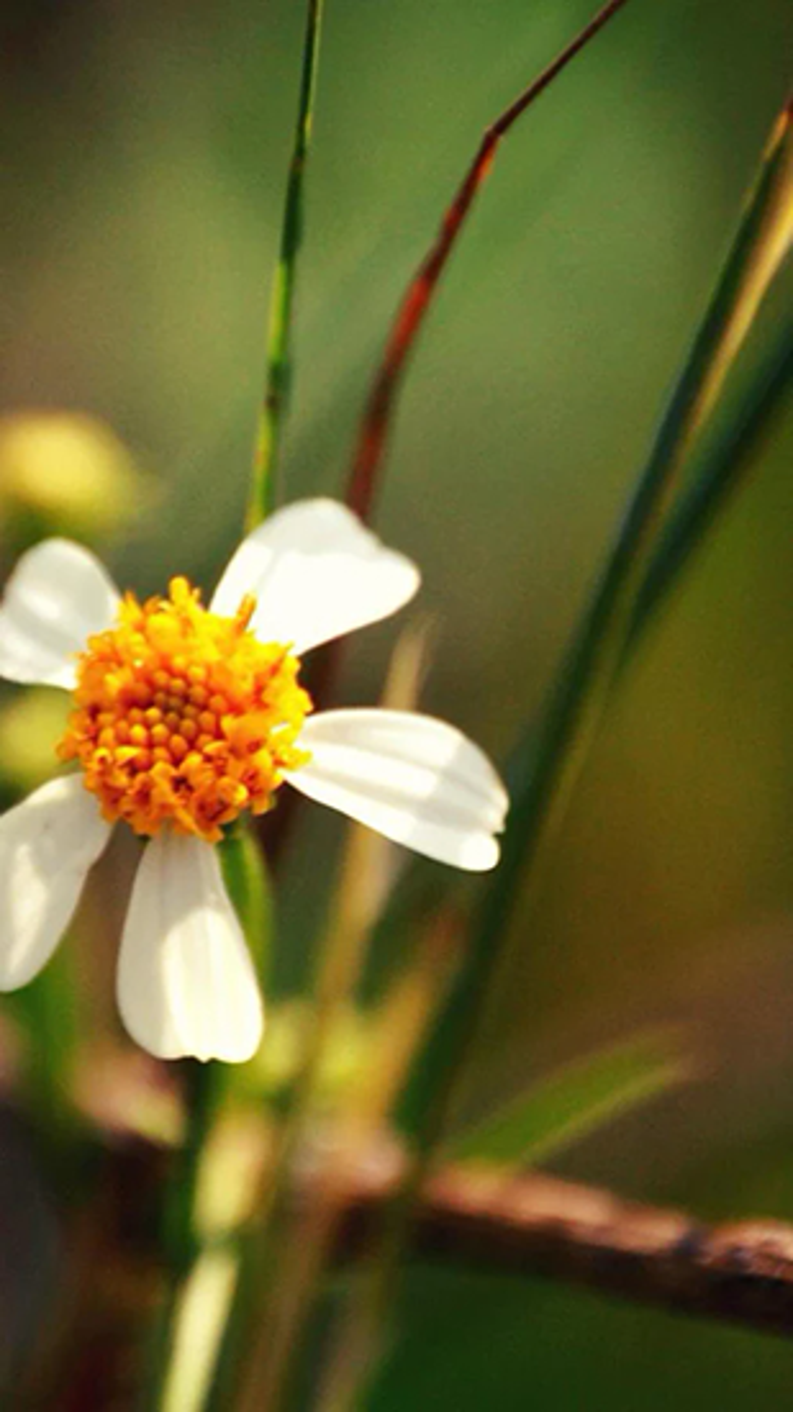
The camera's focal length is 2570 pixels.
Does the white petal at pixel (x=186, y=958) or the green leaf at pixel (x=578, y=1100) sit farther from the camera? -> The green leaf.
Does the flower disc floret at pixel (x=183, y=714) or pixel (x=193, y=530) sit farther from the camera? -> Pixel (x=193, y=530).
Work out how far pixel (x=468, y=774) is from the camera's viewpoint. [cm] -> 11.3cm, roughly.
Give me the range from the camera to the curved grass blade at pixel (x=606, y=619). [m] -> About 0.112m from the camera.
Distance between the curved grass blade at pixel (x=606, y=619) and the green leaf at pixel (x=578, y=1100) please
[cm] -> I'd say 3.1cm.
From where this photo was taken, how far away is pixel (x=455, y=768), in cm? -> Roughly 11.3cm from the viewpoint.
